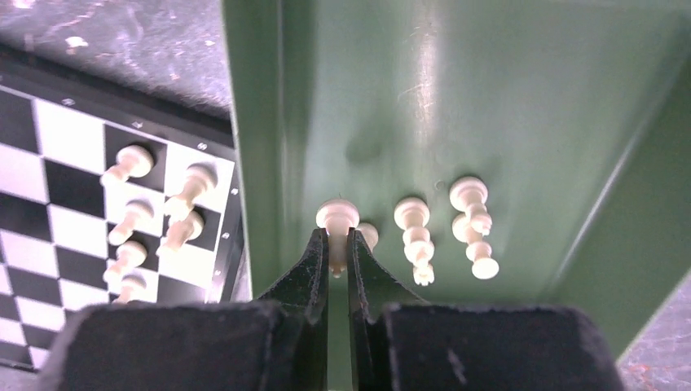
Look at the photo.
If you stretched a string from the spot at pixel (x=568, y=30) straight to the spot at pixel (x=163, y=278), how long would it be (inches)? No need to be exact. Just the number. 10
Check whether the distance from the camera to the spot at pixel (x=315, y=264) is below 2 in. No.
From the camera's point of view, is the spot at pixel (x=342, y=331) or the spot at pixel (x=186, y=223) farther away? spot at pixel (x=342, y=331)
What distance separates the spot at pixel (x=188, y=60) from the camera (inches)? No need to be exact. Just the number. 6
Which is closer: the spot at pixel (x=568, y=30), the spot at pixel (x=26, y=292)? spot at pixel (x=568, y=30)
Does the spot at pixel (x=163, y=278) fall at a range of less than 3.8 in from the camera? No.
